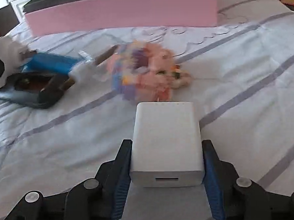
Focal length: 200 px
How broad is the white block at x=166, y=146? (in m) Return JSON. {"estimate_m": 0.036}
If I'm looking through this camera, how far away is the tabletop at x=251, y=74? (in m) Return JSON. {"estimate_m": 0.164}
